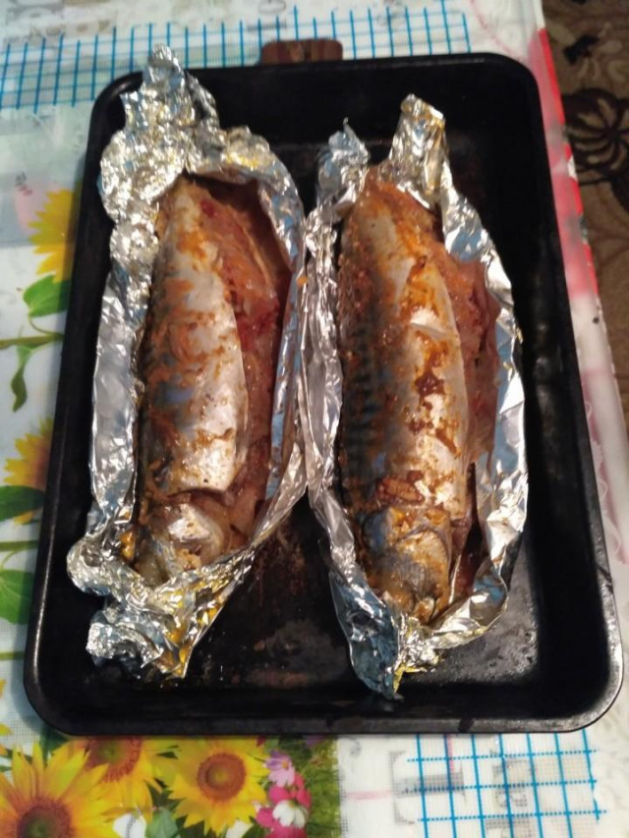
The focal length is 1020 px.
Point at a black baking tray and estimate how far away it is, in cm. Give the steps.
Pixel: (290, 580)
Opposite edges: (300, 732), (437, 59)
Size in the image = sqrt((437 - 300)**2 + (732 - 59)**2) = 687 px
True size ~ 33.3 cm
Distance from the camera = focal length * true size / size in the image = 1020 * 33.3 / 687 = 49.4 cm
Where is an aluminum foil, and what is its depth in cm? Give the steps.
Pixel: (117, 386)
Opposite edges: (151, 671), (191, 77)
Size in the image = sqrt((191 - 151)**2 + (671 - 77)**2) = 595 px
True size ~ 29.9 cm
Distance from the camera = focal length * true size / size in the image = 1020 * 29.9 / 595 = 51.3 cm
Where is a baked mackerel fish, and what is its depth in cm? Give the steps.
Pixel: (408, 404)
Opposite edges: (403, 104), (423, 669)
Size in the image = sqrt((423 - 403)**2 + (669 - 104)**2) = 565 px
True size ~ 27.6 cm
Distance from the camera = focal length * true size / size in the image = 1020 * 27.6 / 565 = 49.8 cm
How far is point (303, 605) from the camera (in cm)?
50.1
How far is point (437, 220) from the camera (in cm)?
54.1
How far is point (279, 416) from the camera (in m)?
0.506
